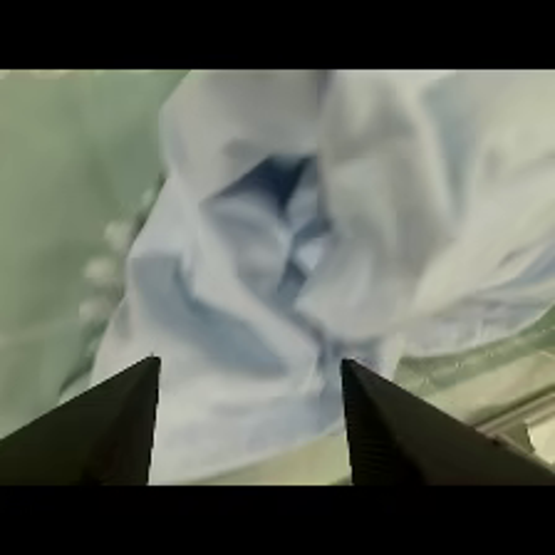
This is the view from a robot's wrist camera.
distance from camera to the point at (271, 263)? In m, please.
The camera is 0.304 m from the point at (271, 263).
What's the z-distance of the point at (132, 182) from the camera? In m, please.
Approximately 0.248 m.
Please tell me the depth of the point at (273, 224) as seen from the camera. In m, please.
The camera is 0.295 m from the point at (273, 224).
